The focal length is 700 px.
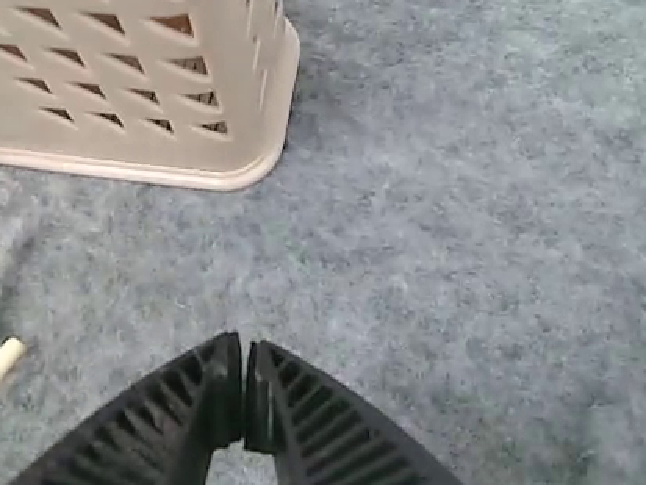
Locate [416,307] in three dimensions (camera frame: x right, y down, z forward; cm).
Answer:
(2.7, 1.9, 20.4)

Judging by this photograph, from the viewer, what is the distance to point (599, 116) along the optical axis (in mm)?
238

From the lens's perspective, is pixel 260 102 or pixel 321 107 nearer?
pixel 260 102

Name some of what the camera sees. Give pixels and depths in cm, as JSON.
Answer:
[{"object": "basket", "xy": [89, 0], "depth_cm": 16.7}]

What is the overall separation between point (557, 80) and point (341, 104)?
0.075 meters

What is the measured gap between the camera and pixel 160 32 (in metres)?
0.173

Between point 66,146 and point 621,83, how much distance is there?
0.188m

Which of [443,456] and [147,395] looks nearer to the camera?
[147,395]

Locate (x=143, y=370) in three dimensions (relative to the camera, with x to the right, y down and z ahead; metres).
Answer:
(-0.050, 0.035, 0.195)

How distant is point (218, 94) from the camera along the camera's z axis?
0.638 feet

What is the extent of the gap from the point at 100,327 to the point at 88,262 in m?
0.023

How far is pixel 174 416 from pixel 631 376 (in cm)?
13.5

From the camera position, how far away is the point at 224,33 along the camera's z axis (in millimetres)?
177

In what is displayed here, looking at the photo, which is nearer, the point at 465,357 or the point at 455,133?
the point at 465,357

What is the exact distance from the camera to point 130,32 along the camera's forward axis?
0.572 ft

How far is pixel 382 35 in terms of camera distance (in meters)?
0.260

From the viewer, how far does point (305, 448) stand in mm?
102

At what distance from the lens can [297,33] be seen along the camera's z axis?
261mm
